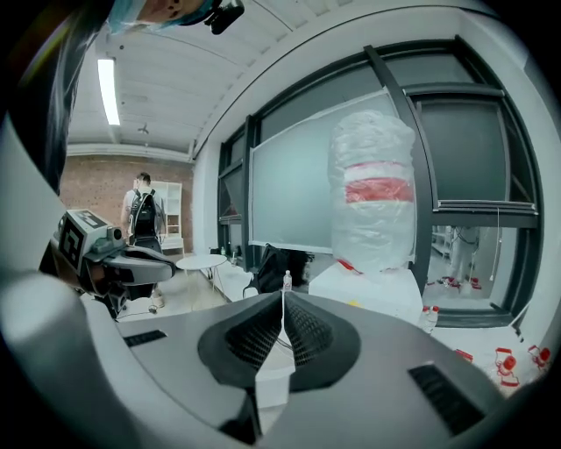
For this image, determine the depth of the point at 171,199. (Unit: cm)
256.6 cm or so.
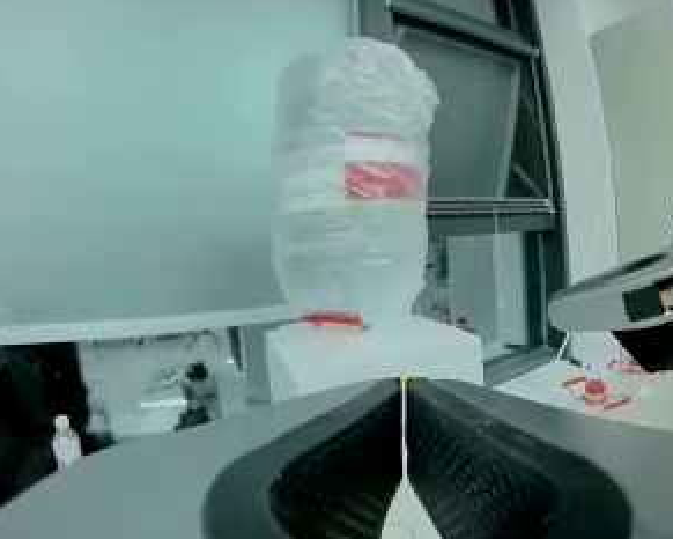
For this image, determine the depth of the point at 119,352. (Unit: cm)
116.3 cm or so.
